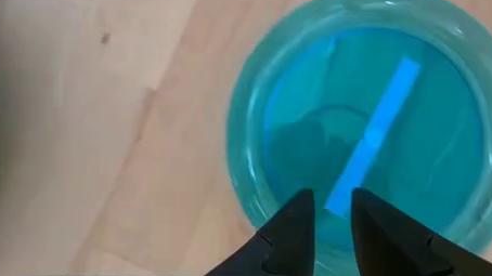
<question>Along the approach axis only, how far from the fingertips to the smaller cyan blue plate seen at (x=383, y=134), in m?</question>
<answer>0.085 metres</answer>
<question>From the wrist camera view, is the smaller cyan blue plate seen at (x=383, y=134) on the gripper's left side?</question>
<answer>no</answer>
